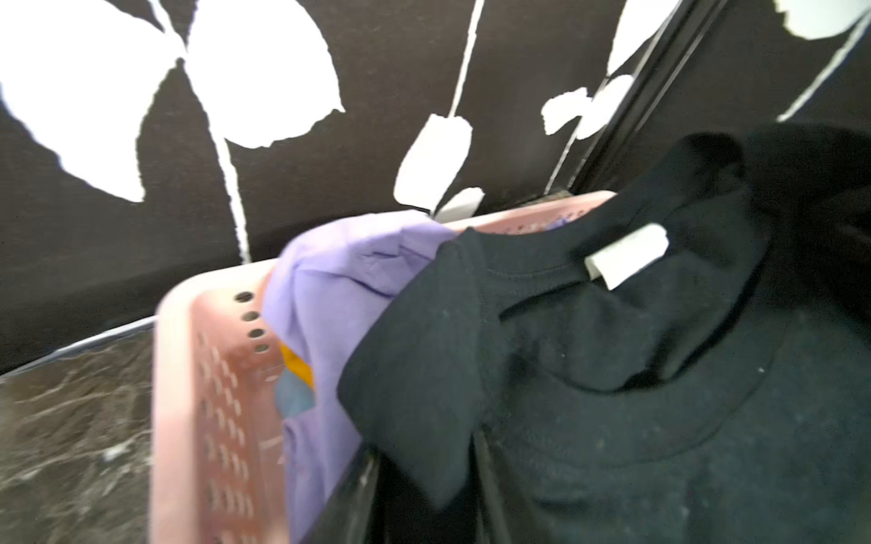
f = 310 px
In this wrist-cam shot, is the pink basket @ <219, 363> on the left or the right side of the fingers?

left

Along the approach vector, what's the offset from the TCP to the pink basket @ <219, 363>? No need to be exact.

I'd say 5 cm.

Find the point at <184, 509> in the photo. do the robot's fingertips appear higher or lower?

In the photo, the robot's fingertips appear higher than the point at <184, 509>.

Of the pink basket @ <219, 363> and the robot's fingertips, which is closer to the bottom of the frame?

The robot's fingertips are closer to the bottom edge than the pink basket @ <219, 363>.

